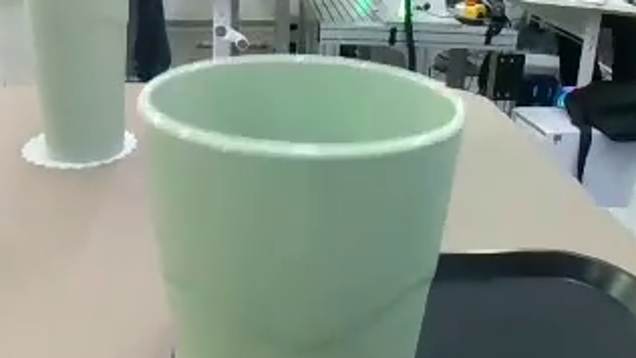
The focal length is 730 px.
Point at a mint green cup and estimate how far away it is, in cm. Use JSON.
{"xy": [300, 171], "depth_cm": 15.5}
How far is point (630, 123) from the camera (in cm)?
210.6
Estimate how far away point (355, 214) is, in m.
0.16
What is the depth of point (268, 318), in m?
0.17
